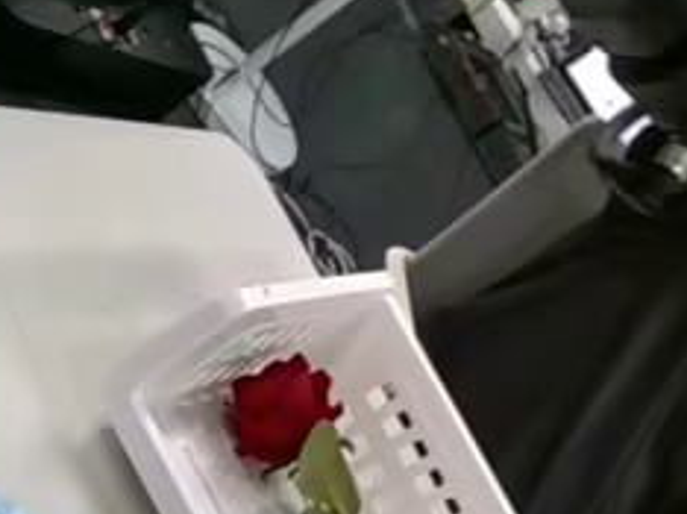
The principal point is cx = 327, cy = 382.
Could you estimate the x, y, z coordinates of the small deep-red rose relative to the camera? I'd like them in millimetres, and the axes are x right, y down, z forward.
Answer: -40, 24, 761
